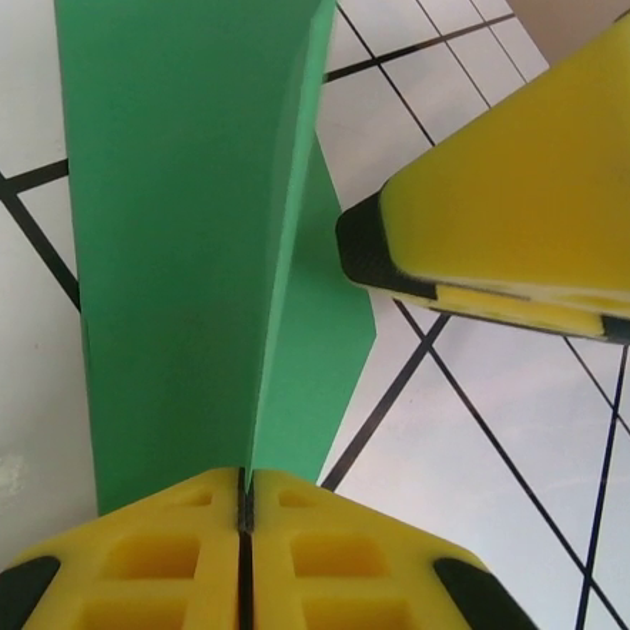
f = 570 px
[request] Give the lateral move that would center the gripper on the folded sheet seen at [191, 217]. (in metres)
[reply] left 0.014
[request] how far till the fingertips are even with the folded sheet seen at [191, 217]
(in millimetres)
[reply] 68
